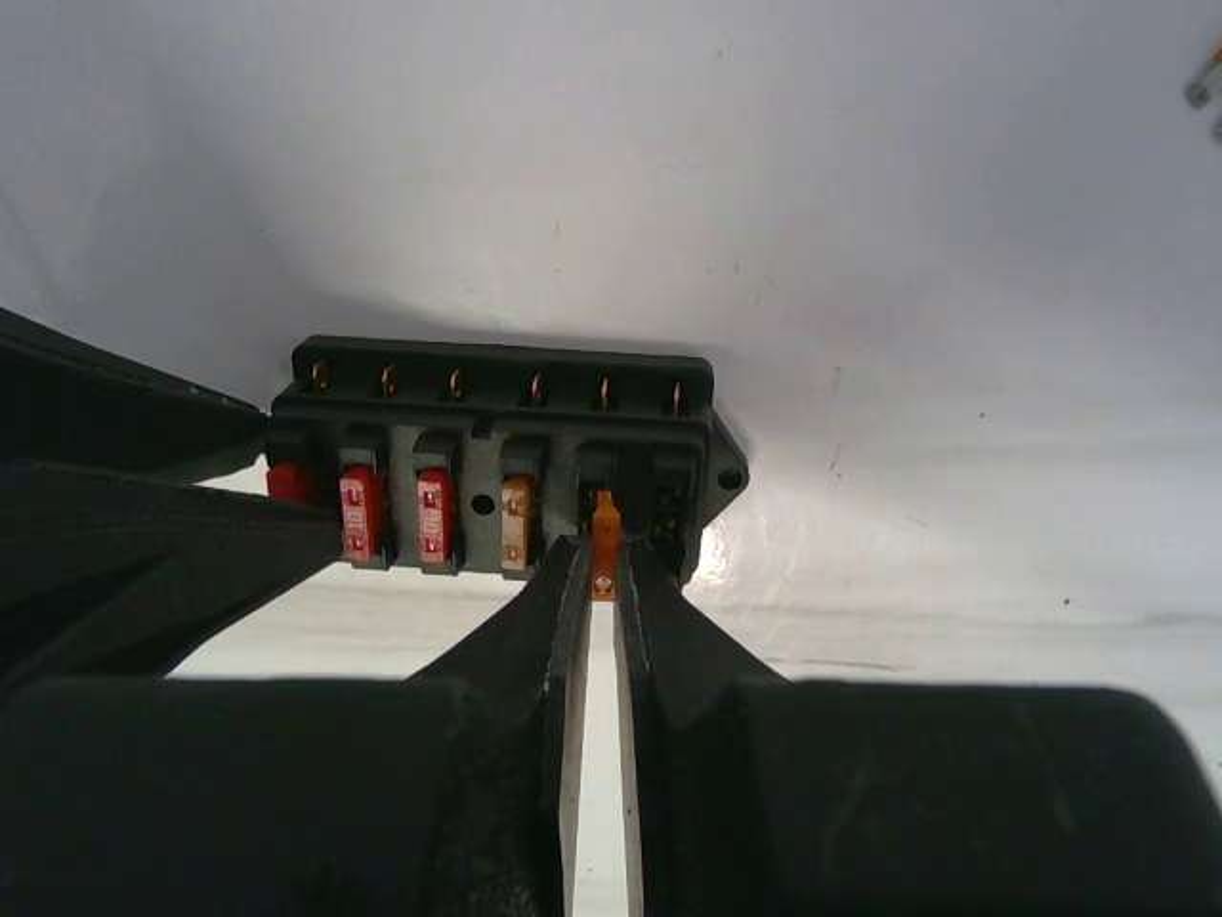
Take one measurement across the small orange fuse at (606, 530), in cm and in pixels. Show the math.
True size ≈ 2.1 cm
Endpoints: (606, 491), (606, 598)
Size in the image = 598 − 491 = 107 px
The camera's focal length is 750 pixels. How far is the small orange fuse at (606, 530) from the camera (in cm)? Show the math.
Depth = focal length × true size / size in the image = 750 × 2.1 / 107 = 14.7 cm
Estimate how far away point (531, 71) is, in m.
0.146
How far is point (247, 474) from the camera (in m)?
0.189
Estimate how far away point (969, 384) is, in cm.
16.9
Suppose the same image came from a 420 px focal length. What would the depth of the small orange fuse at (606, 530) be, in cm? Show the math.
Depth = focal length × true size / size in the image = 420 × 2.1 / 107 = 8.2 cm
